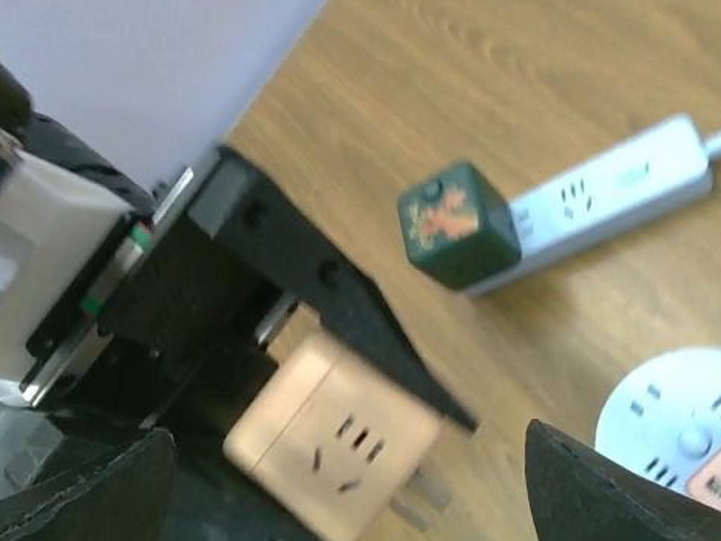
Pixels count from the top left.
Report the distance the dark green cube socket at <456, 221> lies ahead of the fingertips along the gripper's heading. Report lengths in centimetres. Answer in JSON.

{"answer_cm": 21.7}

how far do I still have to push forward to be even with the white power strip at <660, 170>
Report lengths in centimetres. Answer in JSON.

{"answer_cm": 23.3}

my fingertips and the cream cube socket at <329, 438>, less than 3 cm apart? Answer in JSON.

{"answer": false}

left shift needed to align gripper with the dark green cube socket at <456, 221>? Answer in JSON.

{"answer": false}

